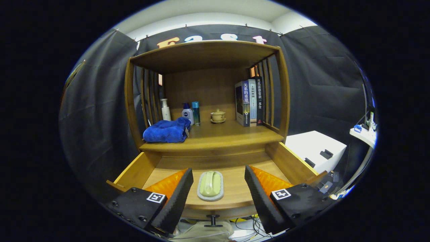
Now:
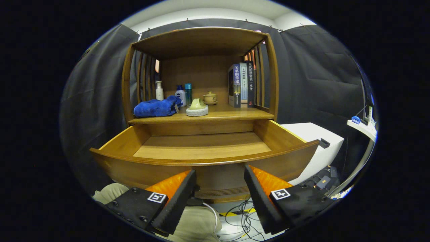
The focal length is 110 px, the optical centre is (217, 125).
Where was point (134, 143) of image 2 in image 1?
[147, 168]
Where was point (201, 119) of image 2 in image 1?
[213, 147]
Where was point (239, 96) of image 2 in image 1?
[248, 116]
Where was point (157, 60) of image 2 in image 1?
[159, 74]
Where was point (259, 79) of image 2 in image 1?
[268, 96]
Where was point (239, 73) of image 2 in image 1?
[248, 91]
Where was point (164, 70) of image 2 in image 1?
[167, 85]
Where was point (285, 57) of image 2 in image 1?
[288, 64]
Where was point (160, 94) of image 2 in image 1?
[167, 114]
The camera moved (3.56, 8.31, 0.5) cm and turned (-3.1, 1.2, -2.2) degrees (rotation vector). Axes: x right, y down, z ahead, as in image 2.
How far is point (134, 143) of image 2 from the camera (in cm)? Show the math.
Match in image 1: (147, 168)
Lens distortion: too large to triangulate
Depth by eye ≈ 33.6 cm
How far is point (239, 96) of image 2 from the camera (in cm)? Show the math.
Match in image 1: (248, 116)
Lens distortion: too large to triangulate
Depth by eye ≈ 50.5 cm
